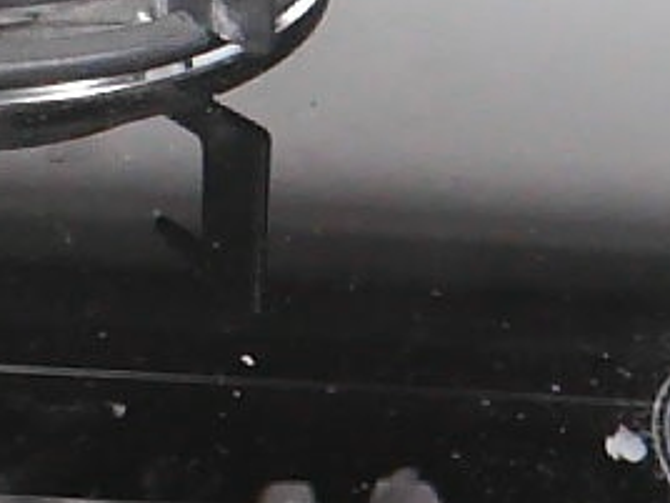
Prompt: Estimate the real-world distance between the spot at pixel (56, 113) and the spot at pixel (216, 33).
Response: 39 mm.

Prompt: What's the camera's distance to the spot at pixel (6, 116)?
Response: 258 mm.

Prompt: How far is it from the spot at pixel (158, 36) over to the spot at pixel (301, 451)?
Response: 120 mm.

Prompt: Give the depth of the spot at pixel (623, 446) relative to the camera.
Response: 186 mm.

